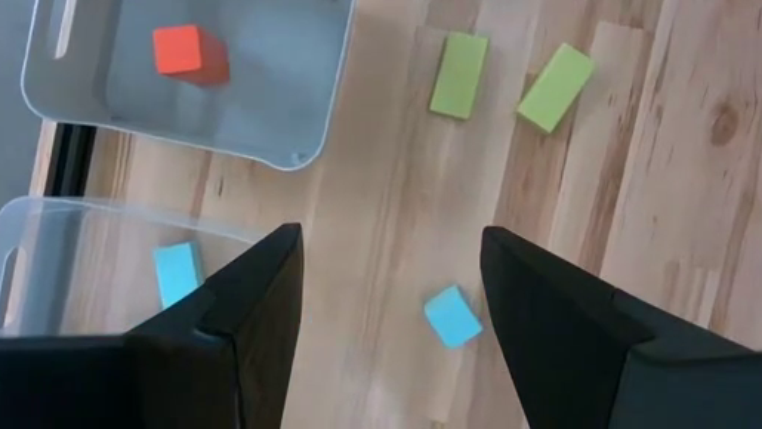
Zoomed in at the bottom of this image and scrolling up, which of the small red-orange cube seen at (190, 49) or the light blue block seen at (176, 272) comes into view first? The light blue block
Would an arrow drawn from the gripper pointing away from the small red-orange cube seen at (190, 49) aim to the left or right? Right
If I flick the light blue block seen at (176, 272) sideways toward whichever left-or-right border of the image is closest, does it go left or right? Left
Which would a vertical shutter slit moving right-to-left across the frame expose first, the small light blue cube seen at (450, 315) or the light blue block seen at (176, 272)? The small light blue cube
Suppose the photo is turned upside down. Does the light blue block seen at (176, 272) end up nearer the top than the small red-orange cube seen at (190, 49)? Yes
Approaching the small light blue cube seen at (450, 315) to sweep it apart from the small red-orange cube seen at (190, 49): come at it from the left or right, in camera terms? Left
